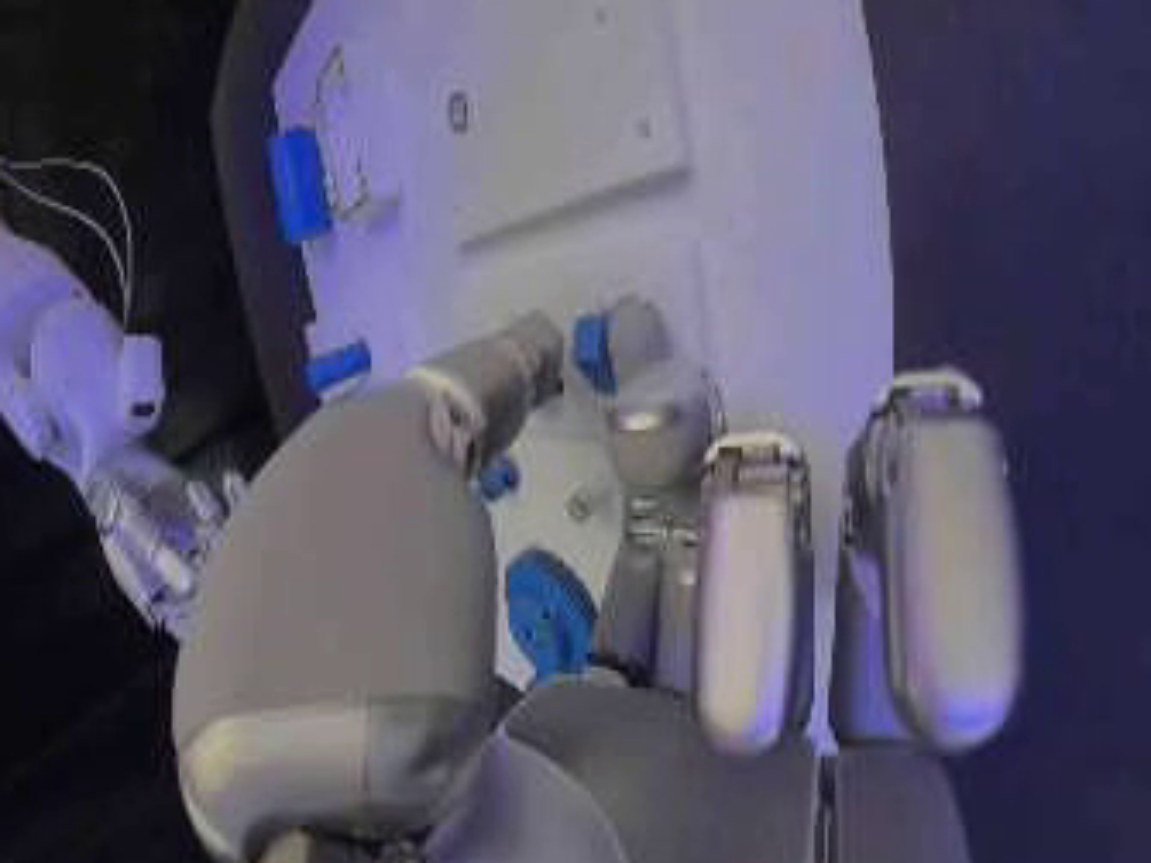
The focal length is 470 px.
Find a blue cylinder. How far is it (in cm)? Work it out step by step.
Pixel: (297, 163)
Endpoints: (290, 130), (308, 238)
Apparent size = sqrt((308 - 290)^2 + (238 - 130)^2) = 109 px
Real size: about 5.9 cm
Distance from the camera = focal length * real size / apparent size = 470 * 5.9 / 109 = 25.4 cm
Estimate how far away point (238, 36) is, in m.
0.350
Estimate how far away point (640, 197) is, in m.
0.134
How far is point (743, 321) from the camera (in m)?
0.125
